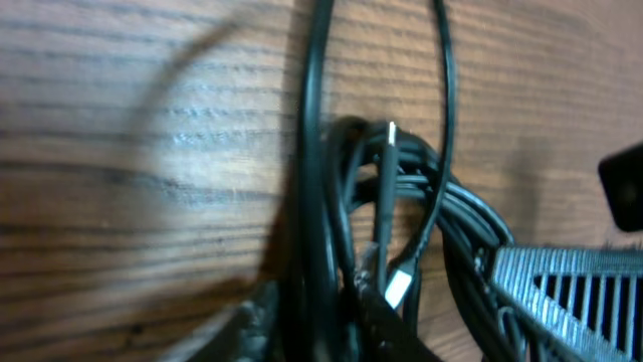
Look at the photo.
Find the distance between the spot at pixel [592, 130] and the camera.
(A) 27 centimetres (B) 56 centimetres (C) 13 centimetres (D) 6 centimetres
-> (A) 27 centimetres
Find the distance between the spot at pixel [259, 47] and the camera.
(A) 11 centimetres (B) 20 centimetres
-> (A) 11 centimetres
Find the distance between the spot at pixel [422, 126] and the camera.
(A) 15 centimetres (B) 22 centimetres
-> (A) 15 centimetres
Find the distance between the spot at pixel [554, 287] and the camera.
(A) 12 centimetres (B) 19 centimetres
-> (A) 12 centimetres
